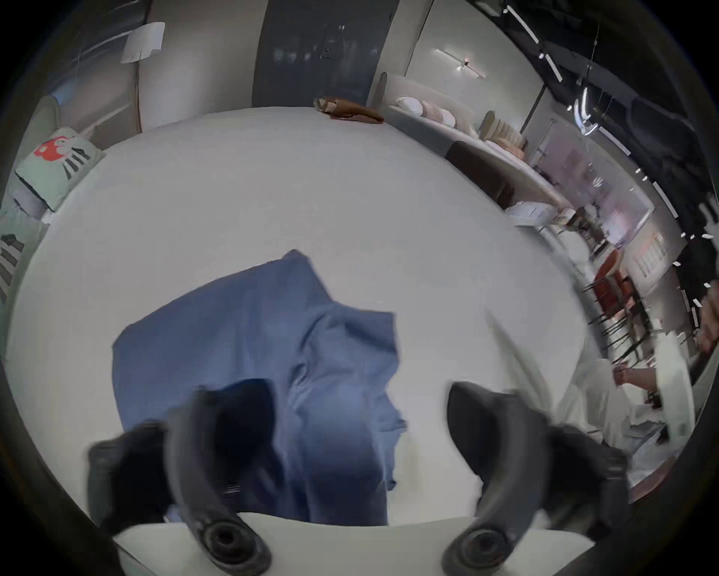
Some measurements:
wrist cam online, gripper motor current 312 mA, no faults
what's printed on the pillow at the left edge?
a red shape and dark stripes
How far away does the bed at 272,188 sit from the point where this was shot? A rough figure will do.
0.30m
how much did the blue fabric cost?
can't tell from the photo
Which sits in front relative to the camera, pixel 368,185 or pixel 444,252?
Pixel 444,252
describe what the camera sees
A rumpled blue cloth lies on a wide pale surface in front of dark gripper fingers, with a pillow at the left and a showroom-like room behind.
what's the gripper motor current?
312 mA
